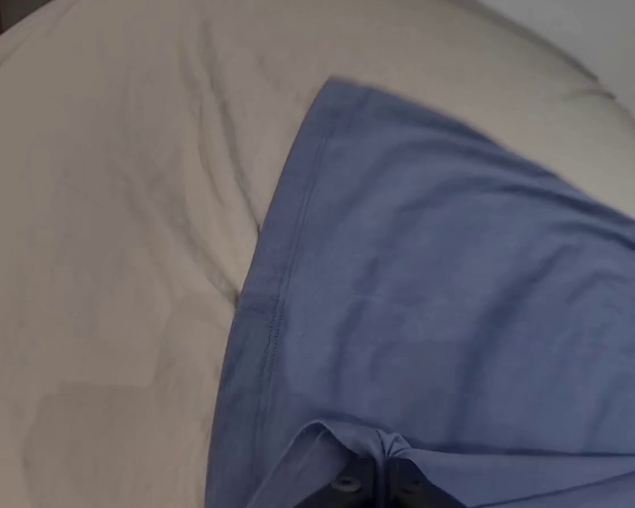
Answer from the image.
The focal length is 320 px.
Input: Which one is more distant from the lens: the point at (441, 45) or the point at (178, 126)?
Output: The point at (441, 45).
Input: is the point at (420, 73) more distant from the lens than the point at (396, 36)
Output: No.
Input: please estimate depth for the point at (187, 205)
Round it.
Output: 0.17 m.
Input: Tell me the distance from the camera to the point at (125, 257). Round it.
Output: 0.14 m.
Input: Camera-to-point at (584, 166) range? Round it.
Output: 0.30 m.
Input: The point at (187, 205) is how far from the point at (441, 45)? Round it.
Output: 0.40 m.
